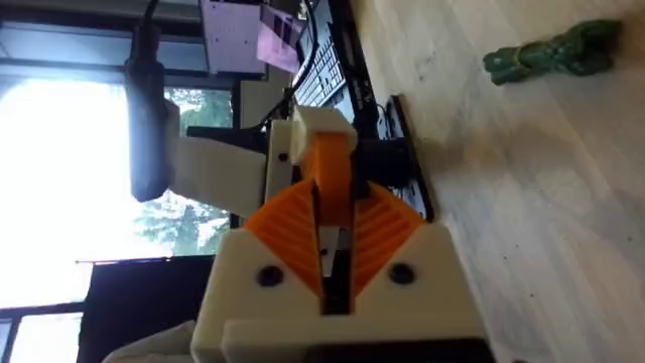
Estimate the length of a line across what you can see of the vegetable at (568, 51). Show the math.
Real span: about 9.1 cm
Opposite edges: (485, 68), (615, 42)
Span in the image = sqrt((615 - 485)^2 + (68 - 42)^2) = 133 px
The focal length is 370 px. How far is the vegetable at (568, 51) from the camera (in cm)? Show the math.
Distance from the camera = focal length * real span / span in the image = 370 * 9.1 / 133 = 25.3 cm
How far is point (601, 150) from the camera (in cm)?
23.6
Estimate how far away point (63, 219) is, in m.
2.506
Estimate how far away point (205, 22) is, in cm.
194.3
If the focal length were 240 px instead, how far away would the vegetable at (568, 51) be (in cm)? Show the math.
Distance from the camera = focal length * real span / span in the image = 240 * 9.1 / 133 = 16.4 cm
